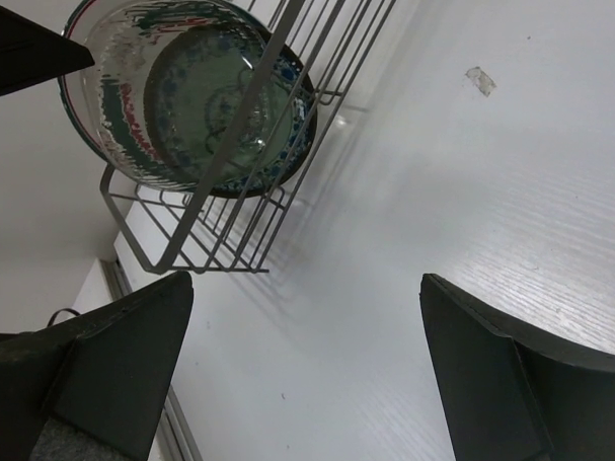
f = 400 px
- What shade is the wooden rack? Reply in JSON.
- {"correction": "The rack looks like metal wire, not wood", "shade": "grey"}
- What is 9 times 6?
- It's 54
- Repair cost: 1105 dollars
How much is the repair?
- 1105 dollars
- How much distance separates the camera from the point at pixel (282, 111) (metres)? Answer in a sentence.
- From the lens, the point at pixel (282, 111) is about 0.368m away.
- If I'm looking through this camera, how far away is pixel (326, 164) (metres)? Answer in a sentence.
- The range from the camera to pixel (326, 164) is 0.362m.
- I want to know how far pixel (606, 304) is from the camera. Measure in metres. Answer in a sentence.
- In camera coordinates, pixel (606, 304) has a depth of 0.181m.
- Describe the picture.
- A wire rack holding round patterned dishware stands on a pale surface, with dark gripper fingers at the lower corners.
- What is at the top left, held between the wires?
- It is round, patterned dishware, with a clear or pale green piece in front.
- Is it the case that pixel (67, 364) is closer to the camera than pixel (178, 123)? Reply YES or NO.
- YES.
